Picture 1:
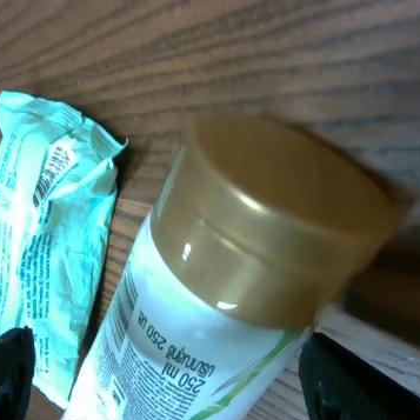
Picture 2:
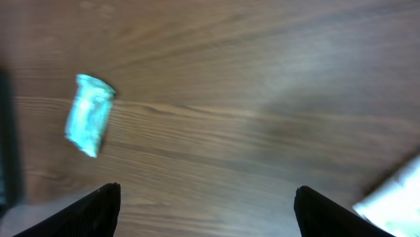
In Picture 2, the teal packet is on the left.
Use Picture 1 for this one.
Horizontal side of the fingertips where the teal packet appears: left
